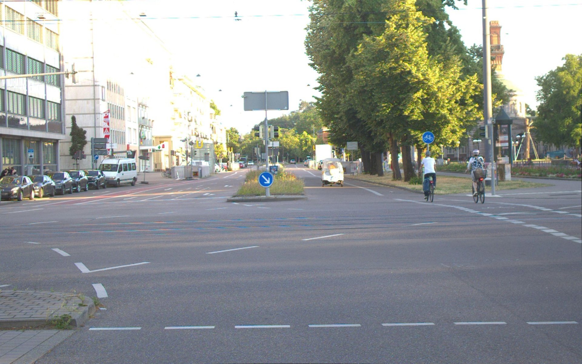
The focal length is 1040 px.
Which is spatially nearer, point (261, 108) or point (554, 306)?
point (554, 306)

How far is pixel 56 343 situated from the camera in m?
9.11

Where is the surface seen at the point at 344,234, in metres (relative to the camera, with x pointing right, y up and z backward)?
(1.12, -1.12, -20.86)

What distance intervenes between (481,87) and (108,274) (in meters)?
48.3

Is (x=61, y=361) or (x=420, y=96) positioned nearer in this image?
(x=61, y=361)

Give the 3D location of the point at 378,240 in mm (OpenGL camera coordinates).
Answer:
(1692, -1173, -19691)

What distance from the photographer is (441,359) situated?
8.42 m

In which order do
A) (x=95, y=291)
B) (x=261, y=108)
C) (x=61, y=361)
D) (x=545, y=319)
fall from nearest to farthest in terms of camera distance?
1. (x=61, y=361)
2. (x=545, y=319)
3. (x=95, y=291)
4. (x=261, y=108)

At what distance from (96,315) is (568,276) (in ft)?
22.0

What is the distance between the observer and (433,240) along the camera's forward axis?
19.3 meters

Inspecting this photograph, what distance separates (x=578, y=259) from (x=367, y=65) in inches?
1964

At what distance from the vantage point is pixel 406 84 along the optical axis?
196 feet

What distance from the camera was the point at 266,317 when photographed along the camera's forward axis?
35.0ft

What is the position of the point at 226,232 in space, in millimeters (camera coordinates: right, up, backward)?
(-1353, -1166, -22356)

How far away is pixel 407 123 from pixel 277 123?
18.9 meters

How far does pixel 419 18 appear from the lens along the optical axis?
59.3 metres

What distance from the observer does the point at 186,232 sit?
897 inches

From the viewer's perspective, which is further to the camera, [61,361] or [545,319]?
[545,319]

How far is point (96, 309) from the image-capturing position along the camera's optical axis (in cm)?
1062

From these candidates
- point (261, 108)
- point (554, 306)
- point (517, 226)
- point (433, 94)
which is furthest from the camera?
point (433, 94)

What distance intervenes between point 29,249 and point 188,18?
9329 mm

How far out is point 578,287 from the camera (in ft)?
42.4

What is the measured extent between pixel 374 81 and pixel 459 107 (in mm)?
5178
